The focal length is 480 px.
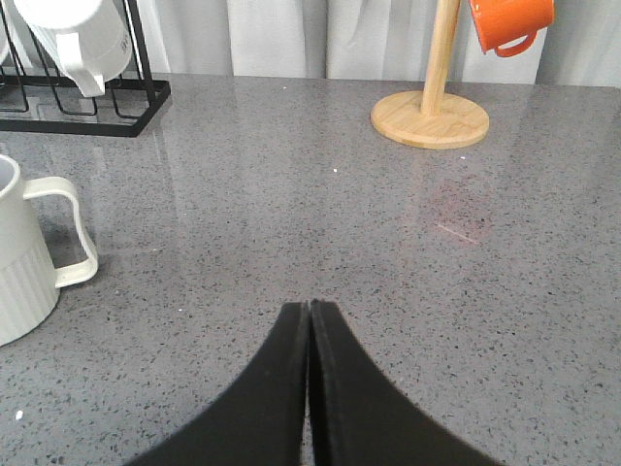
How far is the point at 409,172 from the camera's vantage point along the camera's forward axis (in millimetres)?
468

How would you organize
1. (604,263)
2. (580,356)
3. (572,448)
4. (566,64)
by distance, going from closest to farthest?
1. (572,448)
2. (580,356)
3. (604,263)
4. (566,64)

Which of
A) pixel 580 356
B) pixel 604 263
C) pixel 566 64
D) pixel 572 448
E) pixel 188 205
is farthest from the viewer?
pixel 566 64

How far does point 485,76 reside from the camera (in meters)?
0.648

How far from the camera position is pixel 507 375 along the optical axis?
0.286 meters

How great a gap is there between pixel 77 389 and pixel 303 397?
24.0 centimetres

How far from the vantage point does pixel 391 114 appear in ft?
1.797

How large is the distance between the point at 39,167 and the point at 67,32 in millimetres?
132

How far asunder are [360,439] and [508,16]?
1.586ft

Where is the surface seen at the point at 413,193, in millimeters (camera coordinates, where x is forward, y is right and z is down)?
(439, 98, -26)

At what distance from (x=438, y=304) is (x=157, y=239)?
0.723ft

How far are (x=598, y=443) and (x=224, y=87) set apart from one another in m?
0.544

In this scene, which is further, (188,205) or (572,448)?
(188,205)

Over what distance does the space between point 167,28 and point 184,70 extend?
5.8 cm

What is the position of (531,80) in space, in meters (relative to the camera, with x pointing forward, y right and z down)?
(0.648, 0.301, -0.190)

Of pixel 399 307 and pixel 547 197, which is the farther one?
pixel 547 197

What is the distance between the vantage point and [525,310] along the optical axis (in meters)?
0.327

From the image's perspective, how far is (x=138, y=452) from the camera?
246mm

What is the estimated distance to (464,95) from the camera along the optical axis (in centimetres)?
62.0

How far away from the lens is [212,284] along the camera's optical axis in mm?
342

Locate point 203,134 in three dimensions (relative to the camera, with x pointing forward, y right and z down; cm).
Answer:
(52.7, -11.5, -9.6)

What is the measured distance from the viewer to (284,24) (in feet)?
2.071
